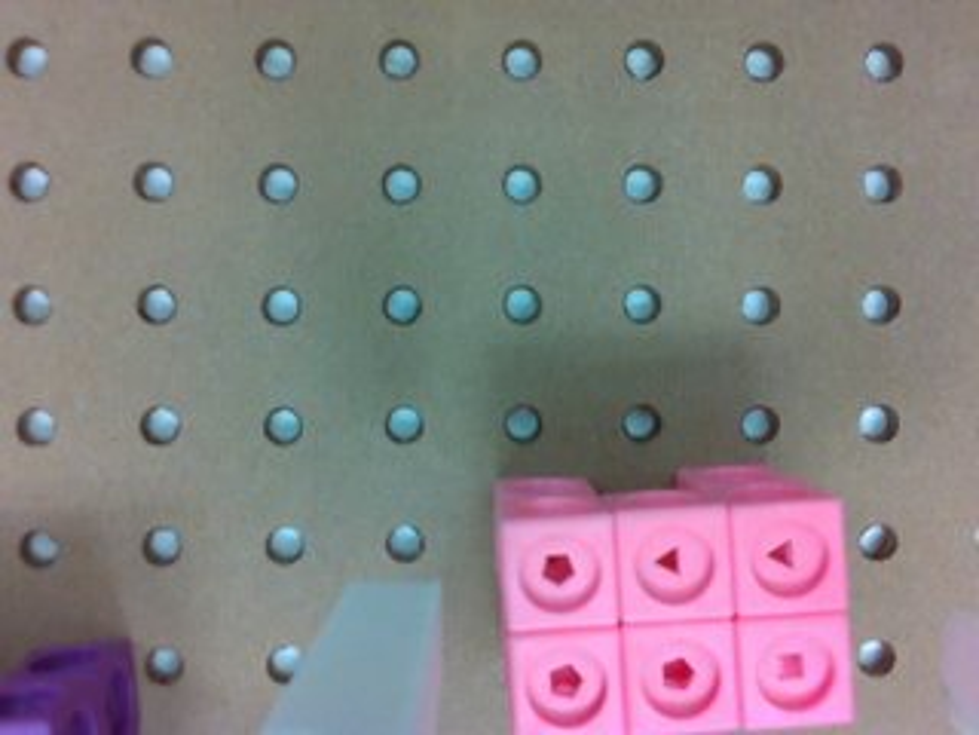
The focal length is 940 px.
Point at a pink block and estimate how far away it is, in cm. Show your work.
Pixel: (793, 659)
Opposite edges: (741, 675), (848, 668)
Size in the image = √((848 - 741)² + (675 - 668)²) = 107 px
True size ≈ 1.9 cm
Distance from the camera = focal length · true size / size in the image = 940 · 1.9 / 107 = 16.7 cm
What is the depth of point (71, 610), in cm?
19.8
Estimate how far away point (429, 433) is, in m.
0.20
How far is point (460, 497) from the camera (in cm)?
19.9
